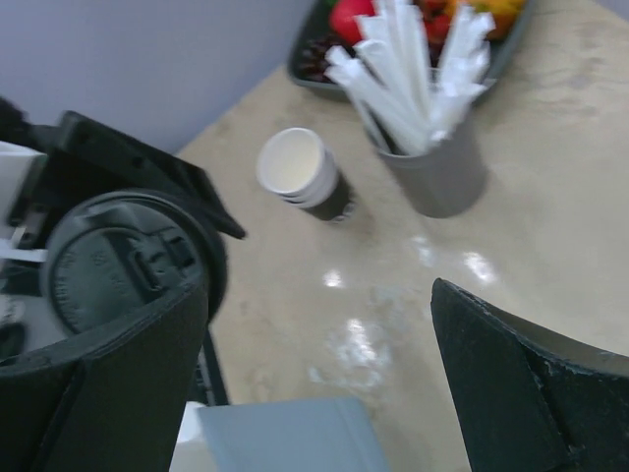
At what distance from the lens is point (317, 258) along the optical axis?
22.33 inches

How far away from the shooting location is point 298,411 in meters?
0.354

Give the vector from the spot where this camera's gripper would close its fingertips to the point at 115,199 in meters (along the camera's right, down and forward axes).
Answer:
(-0.100, -0.039, 0.039)

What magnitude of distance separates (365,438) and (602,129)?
0.444 meters

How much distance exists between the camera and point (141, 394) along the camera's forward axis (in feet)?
0.310

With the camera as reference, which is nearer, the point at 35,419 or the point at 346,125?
the point at 35,419

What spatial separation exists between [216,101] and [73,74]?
0.246 m

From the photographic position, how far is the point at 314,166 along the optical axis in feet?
1.454

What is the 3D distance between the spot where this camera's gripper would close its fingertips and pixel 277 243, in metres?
0.468

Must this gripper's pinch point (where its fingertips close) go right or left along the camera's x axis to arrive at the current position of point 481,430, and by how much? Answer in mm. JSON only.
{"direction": "right", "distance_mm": 45}

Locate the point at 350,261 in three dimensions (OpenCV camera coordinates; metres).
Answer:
(0.039, 0.027, 0.540)

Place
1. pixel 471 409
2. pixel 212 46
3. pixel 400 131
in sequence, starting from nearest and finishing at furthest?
pixel 471 409
pixel 400 131
pixel 212 46

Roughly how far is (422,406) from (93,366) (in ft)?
1.399

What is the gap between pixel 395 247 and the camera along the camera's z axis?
515 millimetres

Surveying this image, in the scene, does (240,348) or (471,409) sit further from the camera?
(240,348)

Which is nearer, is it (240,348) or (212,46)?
(240,348)

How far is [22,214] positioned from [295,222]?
39.6 centimetres

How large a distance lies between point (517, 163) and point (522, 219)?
74mm

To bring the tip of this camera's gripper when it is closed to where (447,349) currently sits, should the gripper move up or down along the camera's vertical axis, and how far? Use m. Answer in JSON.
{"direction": "down", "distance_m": 0.019}

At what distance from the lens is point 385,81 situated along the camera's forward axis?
14.09 inches

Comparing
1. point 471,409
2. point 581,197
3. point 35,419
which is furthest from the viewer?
point 581,197

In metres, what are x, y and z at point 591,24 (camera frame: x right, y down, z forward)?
(0.341, -0.276, 0.485)

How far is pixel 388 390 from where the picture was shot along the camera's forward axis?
459 mm

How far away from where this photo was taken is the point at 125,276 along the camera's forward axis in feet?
0.607

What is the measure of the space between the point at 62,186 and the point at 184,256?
0.117 m

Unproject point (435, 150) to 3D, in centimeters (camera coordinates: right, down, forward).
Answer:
(10.6, -8.5, 36.1)

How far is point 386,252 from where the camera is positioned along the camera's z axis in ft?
1.700
